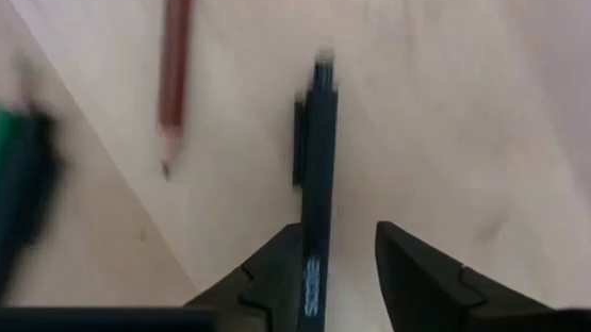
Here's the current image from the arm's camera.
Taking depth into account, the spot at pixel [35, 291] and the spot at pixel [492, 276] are 15.8cm apart.
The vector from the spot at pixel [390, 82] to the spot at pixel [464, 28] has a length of 3.3cm.
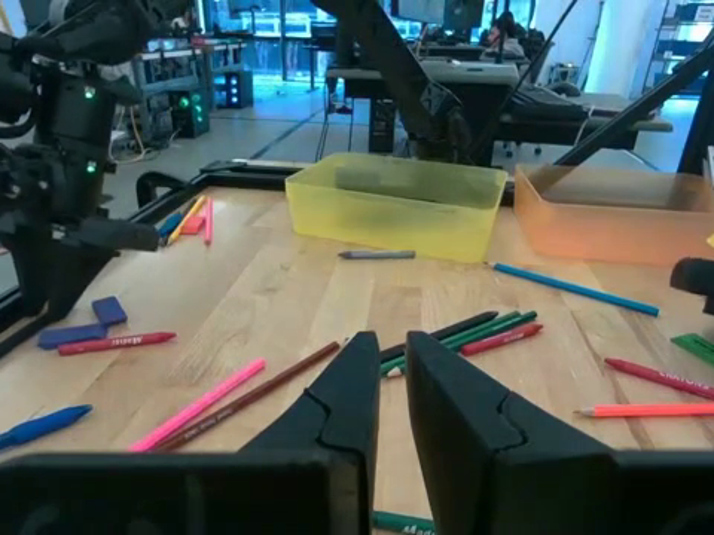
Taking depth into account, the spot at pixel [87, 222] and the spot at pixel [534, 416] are 39.5cm apart.
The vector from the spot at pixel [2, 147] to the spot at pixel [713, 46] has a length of 78.1cm.
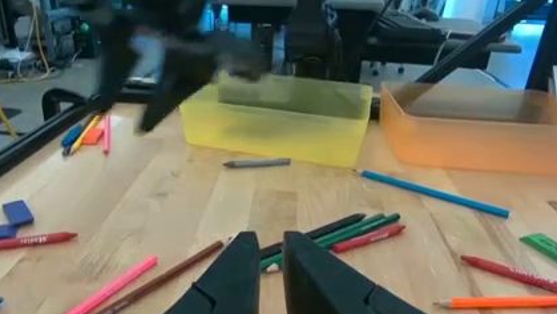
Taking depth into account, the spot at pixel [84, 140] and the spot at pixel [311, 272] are 57.3cm apart.
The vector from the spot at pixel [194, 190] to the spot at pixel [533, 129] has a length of 41.8cm.
